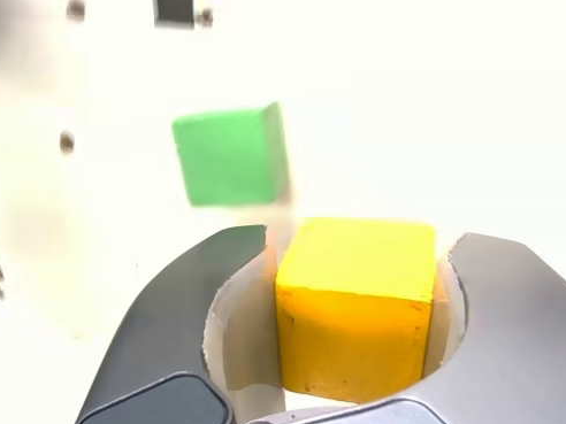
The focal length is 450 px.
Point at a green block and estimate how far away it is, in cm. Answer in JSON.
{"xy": [232, 154], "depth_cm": 19.1}
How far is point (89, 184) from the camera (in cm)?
25.6
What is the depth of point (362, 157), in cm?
21.9
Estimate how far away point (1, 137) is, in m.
0.25
